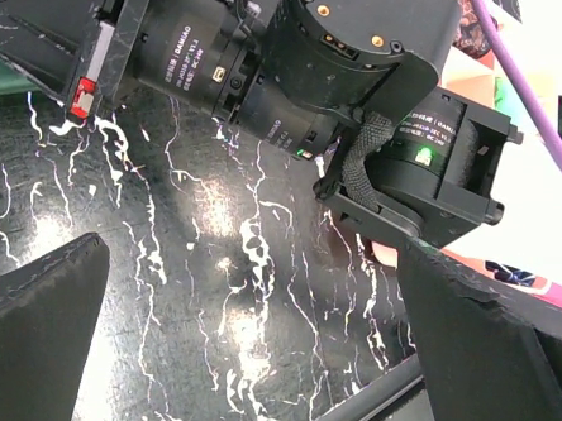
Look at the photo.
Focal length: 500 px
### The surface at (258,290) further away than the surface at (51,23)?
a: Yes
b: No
a

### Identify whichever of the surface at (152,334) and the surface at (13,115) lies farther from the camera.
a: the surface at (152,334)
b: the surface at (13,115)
a

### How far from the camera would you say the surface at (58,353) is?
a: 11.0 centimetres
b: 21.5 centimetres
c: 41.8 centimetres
a

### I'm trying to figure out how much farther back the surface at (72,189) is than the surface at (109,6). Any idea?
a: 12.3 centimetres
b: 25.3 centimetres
a

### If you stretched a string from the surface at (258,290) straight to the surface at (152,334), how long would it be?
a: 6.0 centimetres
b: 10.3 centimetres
b

